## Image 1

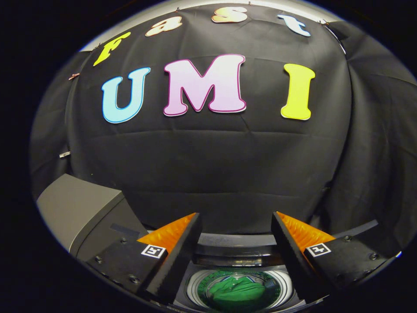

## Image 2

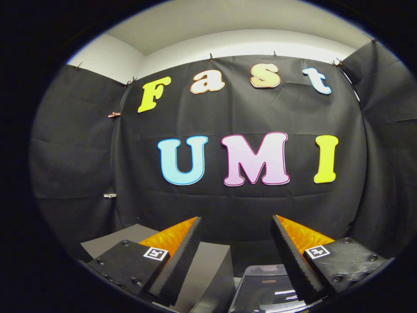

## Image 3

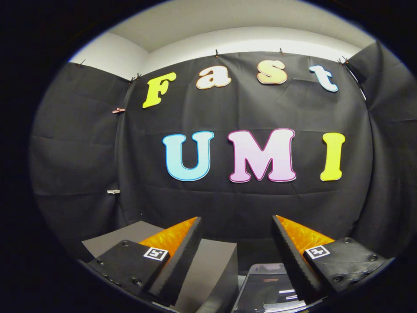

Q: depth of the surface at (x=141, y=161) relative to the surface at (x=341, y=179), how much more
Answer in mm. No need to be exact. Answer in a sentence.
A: The depth gap between the surface at (x=341, y=179) and the farther surface at (x=141, y=161) is 382 mm.
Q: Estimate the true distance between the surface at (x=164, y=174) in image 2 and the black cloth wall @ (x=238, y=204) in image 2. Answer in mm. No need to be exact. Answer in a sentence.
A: The segment joining the surface at (x=164, y=174) in image 2 and the black cloth wall @ (x=238, y=204) in image 2 has a length of 486 mm.
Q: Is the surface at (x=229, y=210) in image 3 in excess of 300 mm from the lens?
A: Yes
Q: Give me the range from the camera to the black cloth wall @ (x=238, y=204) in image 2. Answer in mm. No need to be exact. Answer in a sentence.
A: The estimated depth of the black cloth wall @ (x=238, y=204) in image 2 from the camera is 718 mm.
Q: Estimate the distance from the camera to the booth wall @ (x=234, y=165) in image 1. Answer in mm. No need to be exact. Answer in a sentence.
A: Along the camera's viewing axis, the booth wall @ (x=234, y=165) in image 1 is 628 mm out.
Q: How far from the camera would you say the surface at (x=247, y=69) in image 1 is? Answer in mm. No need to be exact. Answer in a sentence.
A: The camera sees the surface at (x=247, y=69) in image 1 at a depth of 479 mm.
